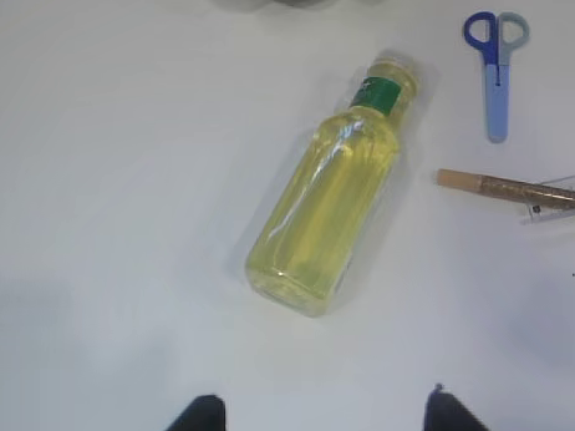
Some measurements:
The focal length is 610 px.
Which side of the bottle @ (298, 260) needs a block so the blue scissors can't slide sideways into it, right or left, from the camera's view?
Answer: right
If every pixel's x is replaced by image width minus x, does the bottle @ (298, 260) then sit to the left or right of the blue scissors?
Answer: right
